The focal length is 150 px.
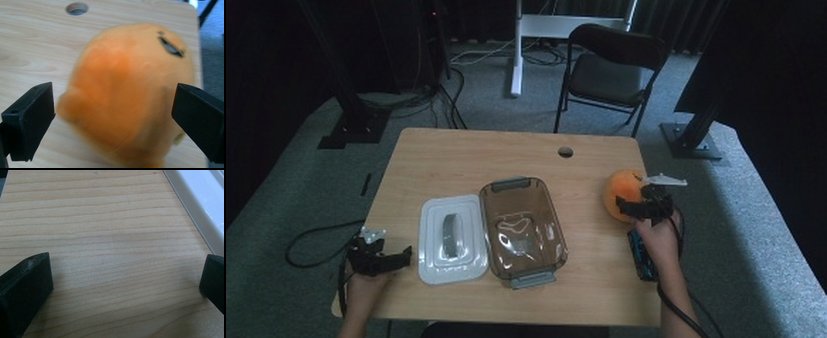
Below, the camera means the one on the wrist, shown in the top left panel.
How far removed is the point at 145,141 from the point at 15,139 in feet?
0.28

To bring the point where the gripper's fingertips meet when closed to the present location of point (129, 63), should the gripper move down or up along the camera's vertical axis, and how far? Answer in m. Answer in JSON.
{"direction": "up", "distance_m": 0.022}

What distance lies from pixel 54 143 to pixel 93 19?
0.24 metres

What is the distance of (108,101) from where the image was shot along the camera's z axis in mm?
111

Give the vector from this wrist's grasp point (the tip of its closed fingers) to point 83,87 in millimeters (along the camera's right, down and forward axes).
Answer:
(-20, -3, 3)

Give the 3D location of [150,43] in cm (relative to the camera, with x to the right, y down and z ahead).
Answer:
(3.1, -3.4, 12.9)

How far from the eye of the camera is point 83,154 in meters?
0.18

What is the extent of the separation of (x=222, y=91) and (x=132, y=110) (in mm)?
1046

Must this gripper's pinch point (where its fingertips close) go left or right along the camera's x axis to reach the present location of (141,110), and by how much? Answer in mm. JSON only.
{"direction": "right", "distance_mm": 23}

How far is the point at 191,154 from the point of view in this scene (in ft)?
0.61

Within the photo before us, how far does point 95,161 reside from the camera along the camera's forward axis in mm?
175

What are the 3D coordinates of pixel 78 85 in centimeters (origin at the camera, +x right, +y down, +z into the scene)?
(-2.5, 0.1, 11.1)

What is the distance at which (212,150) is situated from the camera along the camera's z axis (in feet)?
0.23

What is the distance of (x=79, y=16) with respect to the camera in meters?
0.31

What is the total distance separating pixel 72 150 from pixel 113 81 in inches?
4.59

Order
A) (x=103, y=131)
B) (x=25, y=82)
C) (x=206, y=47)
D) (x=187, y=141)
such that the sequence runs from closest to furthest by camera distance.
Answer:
(x=103, y=131) → (x=187, y=141) → (x=25, y=82) → (x=206, y=47)

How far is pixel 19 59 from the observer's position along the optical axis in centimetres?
24.6

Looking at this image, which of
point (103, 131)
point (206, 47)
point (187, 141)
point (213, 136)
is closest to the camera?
point (213, 136)

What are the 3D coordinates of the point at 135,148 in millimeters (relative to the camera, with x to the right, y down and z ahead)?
(17, 47, 113)

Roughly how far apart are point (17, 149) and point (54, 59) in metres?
0.21

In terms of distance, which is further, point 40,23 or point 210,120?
point 40,23

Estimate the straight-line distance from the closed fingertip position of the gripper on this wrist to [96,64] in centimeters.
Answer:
2.4

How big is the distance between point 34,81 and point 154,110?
19.3 cm

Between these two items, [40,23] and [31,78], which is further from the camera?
[40,23]

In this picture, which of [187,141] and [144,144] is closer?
[144,144]

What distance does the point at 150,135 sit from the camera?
0.348ft

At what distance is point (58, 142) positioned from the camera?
0.18m
